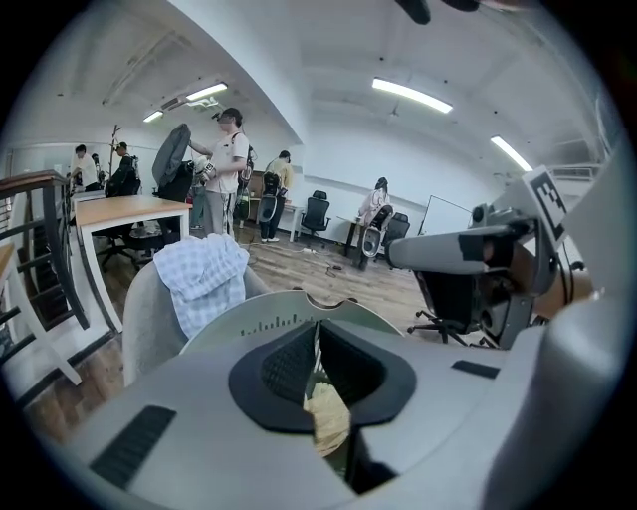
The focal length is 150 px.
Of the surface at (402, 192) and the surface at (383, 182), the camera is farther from the surface at (402, 192).
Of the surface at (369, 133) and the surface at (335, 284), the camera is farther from the surface at (369, 133).
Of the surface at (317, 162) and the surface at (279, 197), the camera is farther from the surface at (317, 162).
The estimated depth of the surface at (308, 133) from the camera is 2.68 meters.
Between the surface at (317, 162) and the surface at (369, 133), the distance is 1.29 meters.
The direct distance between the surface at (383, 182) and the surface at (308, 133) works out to 1.99 meters.
